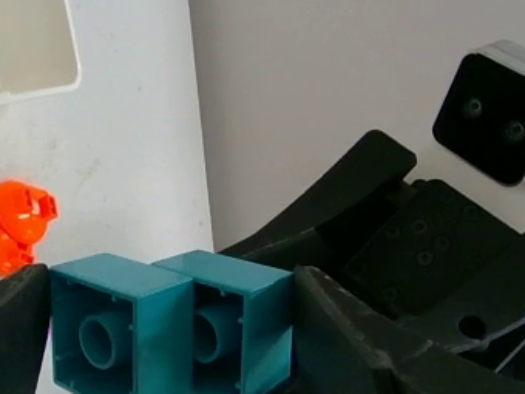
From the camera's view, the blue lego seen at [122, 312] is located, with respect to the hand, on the left.
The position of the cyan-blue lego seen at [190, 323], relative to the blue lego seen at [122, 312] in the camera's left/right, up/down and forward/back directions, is 0.015 m right, 0.003 m down and 0.006 m forward.
